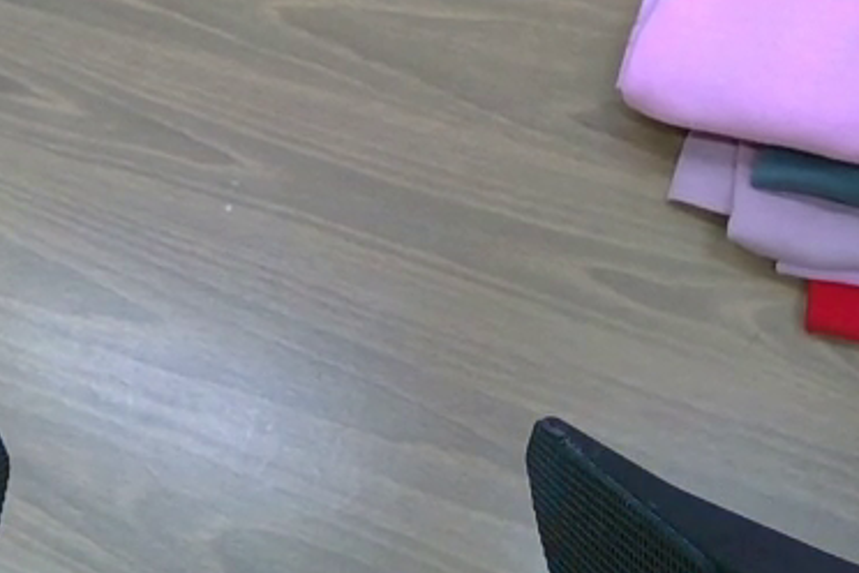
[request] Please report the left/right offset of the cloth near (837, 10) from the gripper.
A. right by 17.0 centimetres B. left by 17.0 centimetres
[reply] A
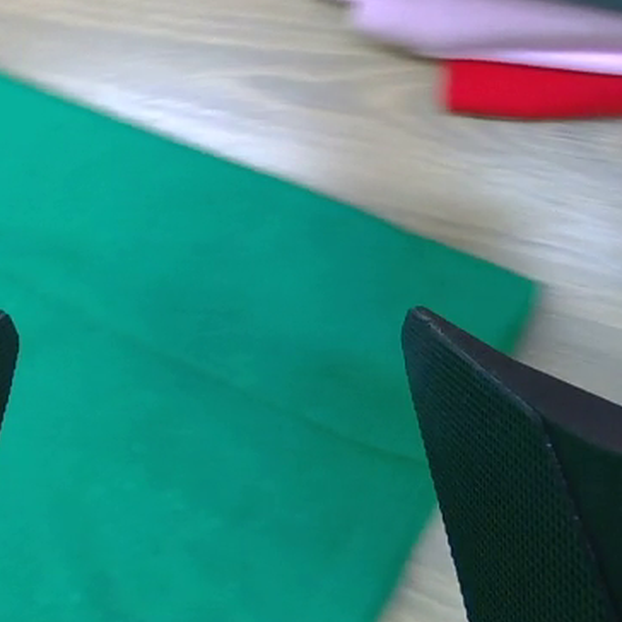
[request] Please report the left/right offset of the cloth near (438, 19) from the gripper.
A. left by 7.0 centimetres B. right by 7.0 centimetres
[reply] B
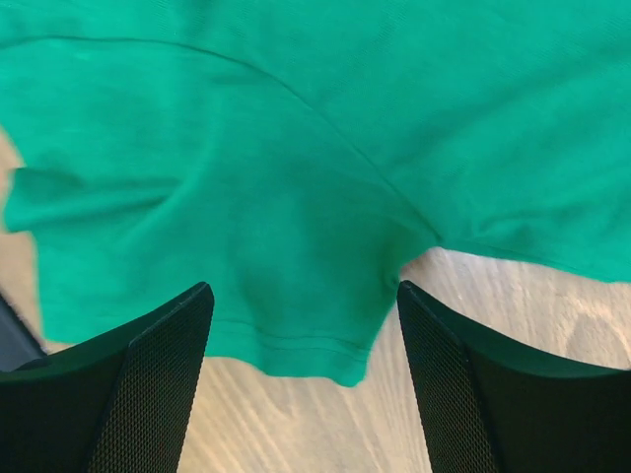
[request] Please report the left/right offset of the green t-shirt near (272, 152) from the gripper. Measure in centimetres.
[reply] left by 1.1 centimetres
